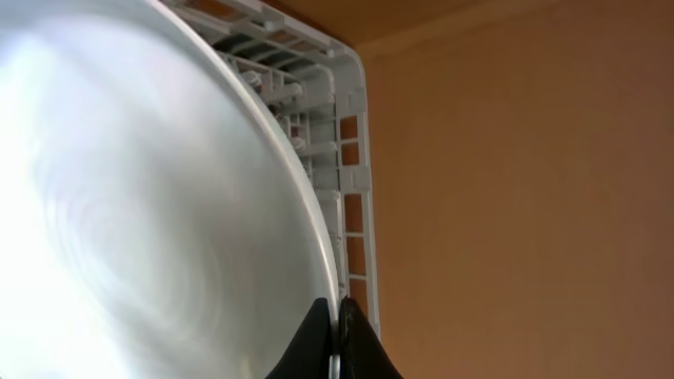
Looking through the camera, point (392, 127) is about 541 mm away.
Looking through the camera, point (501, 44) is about 450 mm away.
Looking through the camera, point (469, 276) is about 480 mm away.
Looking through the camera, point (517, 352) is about 445 mm away.
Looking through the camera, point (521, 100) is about 438 mm away.
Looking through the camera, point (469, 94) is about 475 mm away.
